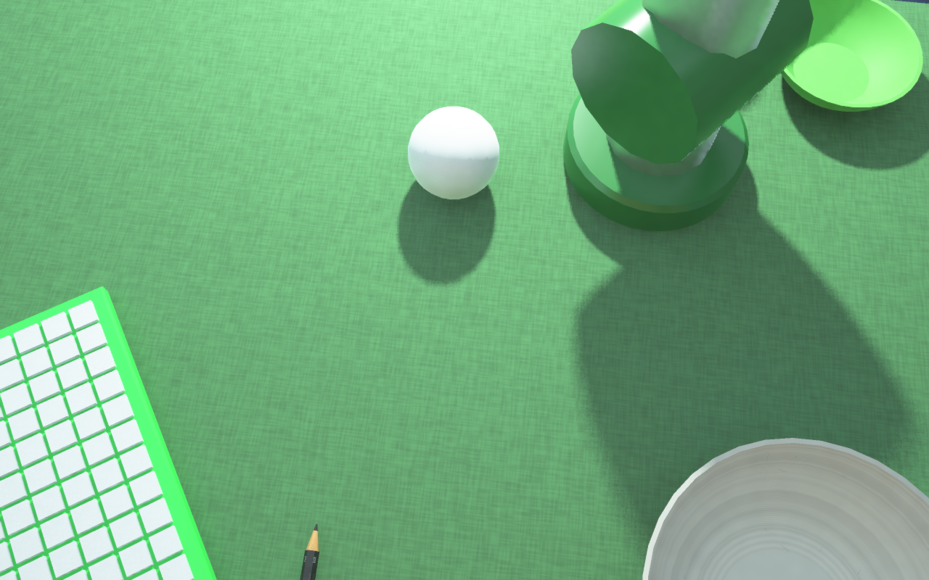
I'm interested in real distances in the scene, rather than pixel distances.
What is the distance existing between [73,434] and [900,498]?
0.513 m

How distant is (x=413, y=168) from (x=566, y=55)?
0.184 metres

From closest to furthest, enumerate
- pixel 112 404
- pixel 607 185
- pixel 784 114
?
pixel 112 404 < pixel 607 185 < pixel 784 114

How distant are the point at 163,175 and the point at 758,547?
49.7 cm

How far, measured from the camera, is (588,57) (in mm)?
530

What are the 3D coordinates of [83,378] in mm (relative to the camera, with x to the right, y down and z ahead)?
(-253, 59, 560)

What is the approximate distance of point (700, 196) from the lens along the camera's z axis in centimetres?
59.9

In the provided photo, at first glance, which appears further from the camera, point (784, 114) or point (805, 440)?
point (784, 114)

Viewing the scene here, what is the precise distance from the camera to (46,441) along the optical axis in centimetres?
54.6

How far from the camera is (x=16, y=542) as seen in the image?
1.696ft

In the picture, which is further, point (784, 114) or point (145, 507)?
point (784, 114)

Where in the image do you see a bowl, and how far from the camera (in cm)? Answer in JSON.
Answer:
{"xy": [856, 56], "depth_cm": 68.9}

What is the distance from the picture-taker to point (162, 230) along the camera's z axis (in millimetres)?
626

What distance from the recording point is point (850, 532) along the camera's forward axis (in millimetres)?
523

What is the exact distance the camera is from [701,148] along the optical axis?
1.922 ft

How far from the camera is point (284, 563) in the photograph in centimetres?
52.9

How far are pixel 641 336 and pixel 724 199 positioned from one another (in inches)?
4.89

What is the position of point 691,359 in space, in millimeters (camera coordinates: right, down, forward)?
(157, 48, 586)
